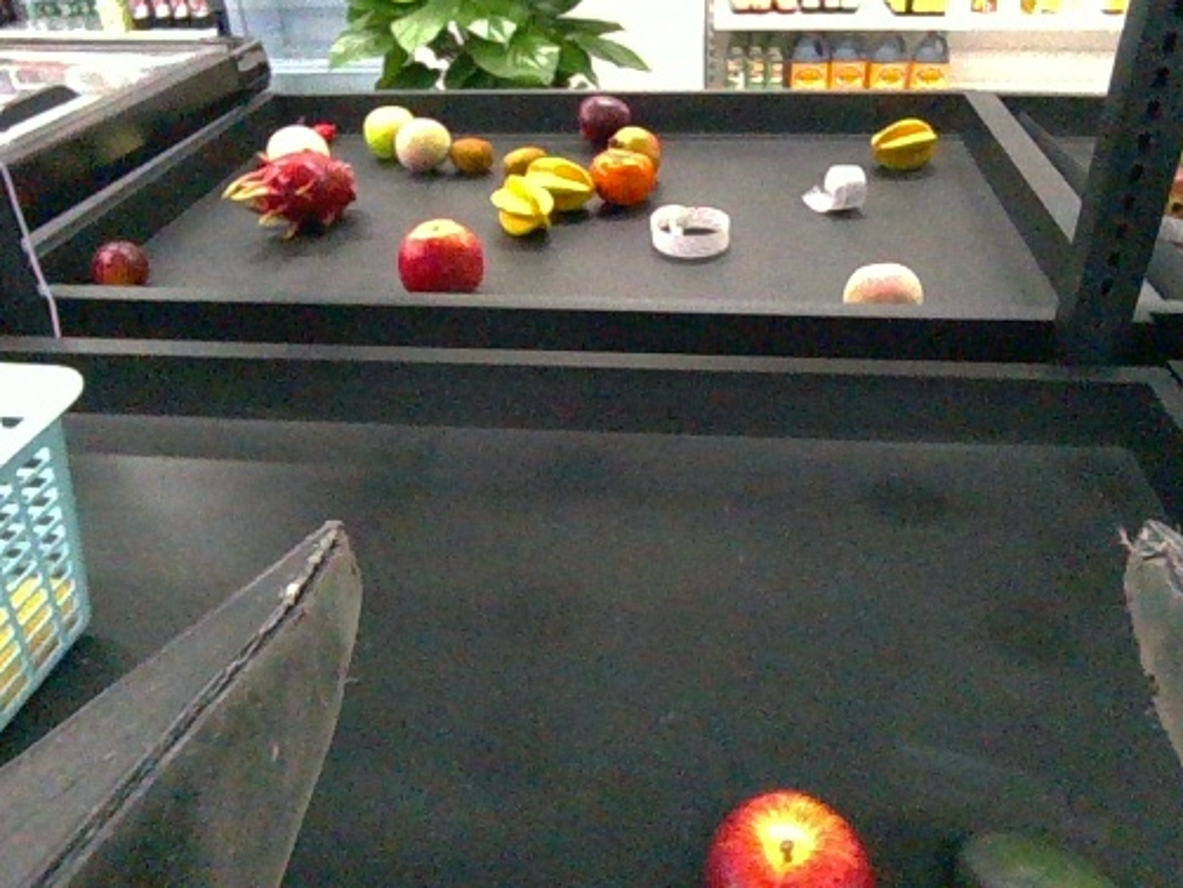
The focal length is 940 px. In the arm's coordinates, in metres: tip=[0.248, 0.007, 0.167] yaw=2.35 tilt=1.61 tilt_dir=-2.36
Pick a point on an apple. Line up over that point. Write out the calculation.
Apple: at (790, 846)
Spot straight below the gripper: below the picture
Error right in the picture ≈ 0.050 m
Error up in the picture ≈ 0.198 m
Picture right, in the arm's axes = (cos(yaw), sin(yaw)) = (cos(2.35), sin(2.35)) = (-0.703, 0.711)
Picture up, in the arm's axes = (-sin(yaw), cos(yaw)) = (-0.711, -0.703)
Move = error right * picture right + error up * picture up = 0.050 * (-0.703, 0.711) + 0.198 * (-0.711, -0.703) = (-0.176, -0.104) m
Goal = tip + move = (0.248, 0.007) + (-0.176, -0.104) = (0.072, -0.097) m
Distance to move = sqrt((-0.176)^2 + (-0.104)^2) = 0.204 m
Lined up to begin with (within 0.02 m)? 0.204 >= 0.02, so no
